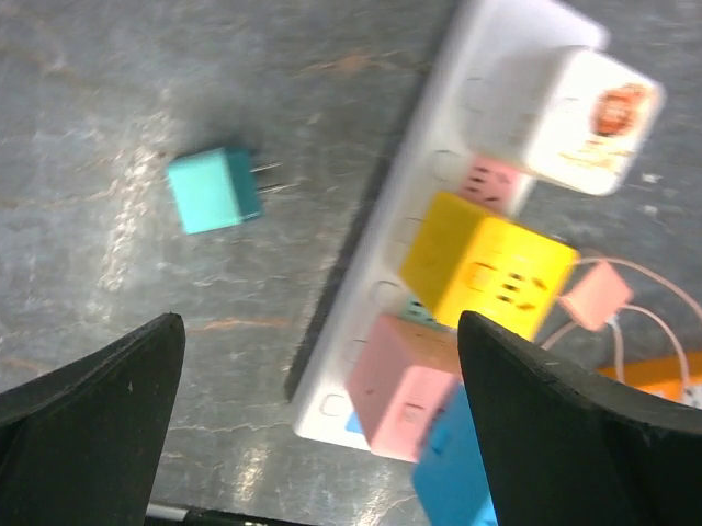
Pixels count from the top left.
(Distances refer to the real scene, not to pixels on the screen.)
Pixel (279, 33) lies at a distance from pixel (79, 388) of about 0.229 meters.
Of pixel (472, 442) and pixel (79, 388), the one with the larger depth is pixel (472, 442).
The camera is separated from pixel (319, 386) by 0.305 meters.
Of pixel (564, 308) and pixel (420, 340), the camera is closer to pixel (420, 340).
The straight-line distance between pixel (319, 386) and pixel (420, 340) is 0.075 meters.
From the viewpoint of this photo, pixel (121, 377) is 0.101 meters away.
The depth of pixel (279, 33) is 0.259 meters.
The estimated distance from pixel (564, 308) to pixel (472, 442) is 0.187 meters.
